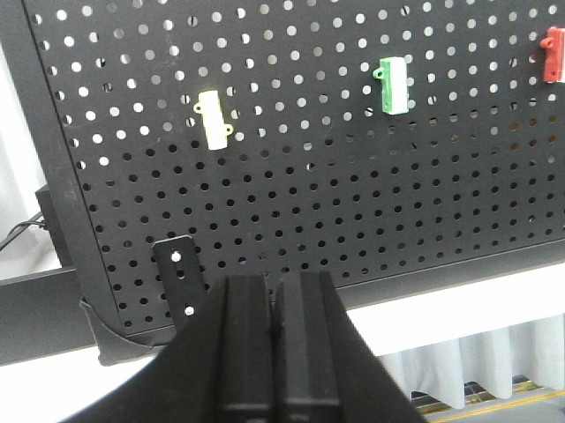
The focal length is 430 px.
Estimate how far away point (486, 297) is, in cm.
37.1
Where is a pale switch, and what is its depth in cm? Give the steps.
Pixel: (213, 119)
Endpoints: (203, 92), (224, 147)
Apparent size = sqrt((224 - 203)^2 + (147 - 92)^2) = 59 px
Real size ≈ 4.0 cm
Distance = focal length * real size / apparent size = 430 * 4.0 / 59 = 29.2 cm
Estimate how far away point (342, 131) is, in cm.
32.6
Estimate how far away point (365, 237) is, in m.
0.351
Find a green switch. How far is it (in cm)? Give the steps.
Pixel: (395, 85)
Endpoints: (389, 57), (393, 115)
Apparent size = sqrt((393 - 389)^2 + (115 - 57)^2) = 58 px
Real size ≈ 3.9 cm
Distance = focal length * real size / apparent size = 430 * 3.9 / 58 = 28.9 cm
